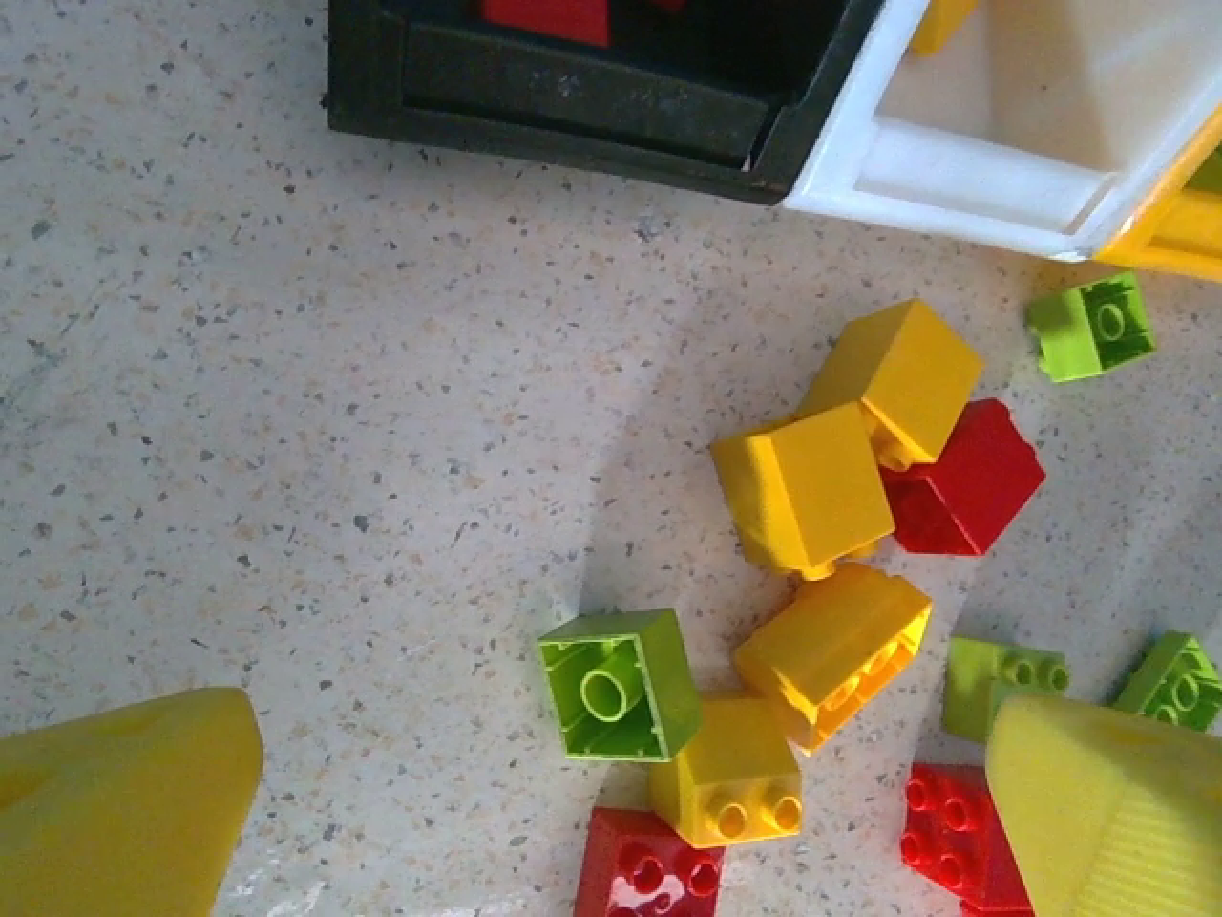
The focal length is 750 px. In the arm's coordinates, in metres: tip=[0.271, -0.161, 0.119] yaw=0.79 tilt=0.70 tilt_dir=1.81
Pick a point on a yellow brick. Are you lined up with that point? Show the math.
Yellow brick: pixel (850, 631)
Spot straight below the gripper: (456, 630)
Error right in the image ~ 0.099 m
Error up in the image ~ 0.000 m
Image right, in the arm's axes = (cos(yaw), sin(yaw)) = (cos(0.79), sin(0.79)) = (0.704, 0.710)
Image up, in the arm's axes = (-sin(yaw), cos(yaw)) = (-0.710, 0.704)
Move = error right * image right + error up * image up = 0.099 * (0.704, 0.710) + 0.000 * (-0.710, 0.704) = (0.070, 0.070) m
Goal = tip + move = (0.271, -0.161) + (0.070, 0.070) = (0.341, -0.091) m
Length of the move = sqrt(0.070**2 + 0.070**2) = 0.099 m
Lined up (within 0.02 m)? 0.099 >= 0.02, so no
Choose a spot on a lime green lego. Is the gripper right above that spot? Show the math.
Lime green lego: pixel (625, 698)
Spot straight below the gripper: (456, 630)
Error right in the image ~ 0.035 m
Error up in the image ~ -0.014 m
Image right, in the arm's axes = (cos(yaw), sin(yaw)) = (cos(0.79), sin(0.79)) = (0.704, 0.710)
Image up, in the arm's axes = (-sin(yaw), cos(yaw)) = (-0.710, 0.704)
Move = error right * image right + error up * image up = 0.035 * (0.704, 0.710) + (-0.014) * (-0.710, 0.704) = (0.035, 0.015) m
Goal = tip + move = (0.271, -0.161) + (0.035, 0.015) = (0.306, -0.146) m
Length of the move = sqrt(0.035**2 + 0.015**2) = 0.038 m
Lined up (within 0.02 m)? 0.038 >= 0.02, so no
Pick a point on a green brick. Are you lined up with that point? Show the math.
Green brick: pixel (1173, 686)
Spot straight below the gripper: (456, 630)
Error right in the image ~ 0.260 m
Error up in the image ~ -0.029 m
Image right, in the arm's axes = (cos(yaw), sin(yaw)) = (cos(0.79), sin(0.79)) = (0.704, 0.710)
Image up, in the arm's axes = (-sin(yaw), cos(yaw)) = (-0.710, 0.704)
Move = error right * image right + error up * image up = 0.260 * (0.704, 0.710) + (-0.029) * (-0.710, 0.704) = (0.204, 0.164) m
Goal = tip + move = (0.271, -0.161) + (0.204, 0.164) = (0.475, 0.003) m
Length of the move = sqrt(0.204**2 + 0.164**2) = 0.262 m
Lined up (within 0.02 m)? 0.262 >= 0.02, so no
